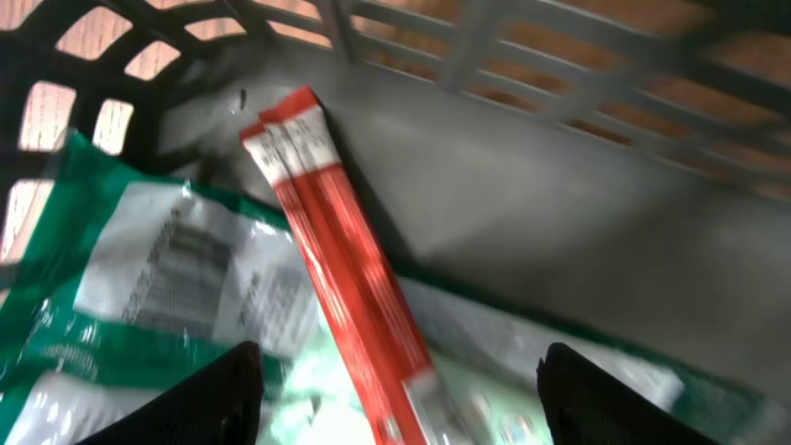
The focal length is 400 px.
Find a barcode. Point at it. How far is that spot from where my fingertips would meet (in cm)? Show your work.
Where the fingertips would meet: pixel (393, 365), depth ≈ 9.5 cm
Barcode: pixel (179, 304), depth ≈ 14.4 cm
Forward = object depth - fingertip depth = 14.4 - 9.5 = 4.9 cm
Right of the fingertips ≈ -7.8 cm
Down from the fingertips ≈ -0.4 cm
Total distance = √(forward² + right² + down²) = √(4.9² + (-7.8)² + (-0.4)²) = 9.2 cm
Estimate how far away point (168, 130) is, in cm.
15.9
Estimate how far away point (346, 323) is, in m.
0.144
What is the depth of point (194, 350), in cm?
14.7
